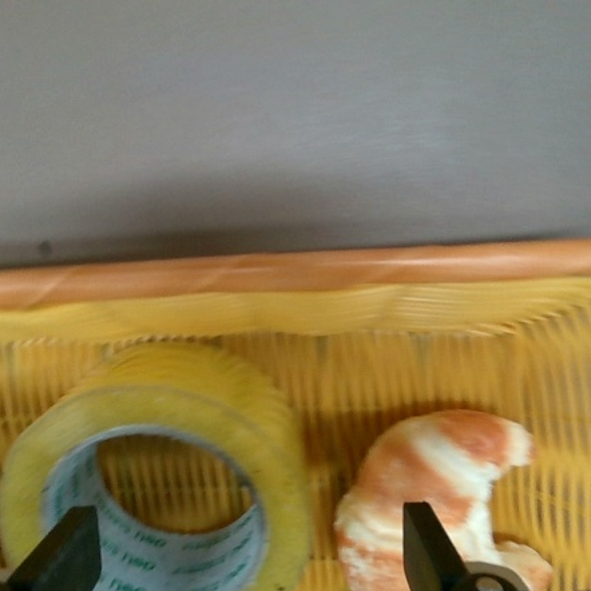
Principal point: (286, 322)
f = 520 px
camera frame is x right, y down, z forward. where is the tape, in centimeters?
(-3.0, 10.6, 20.8)
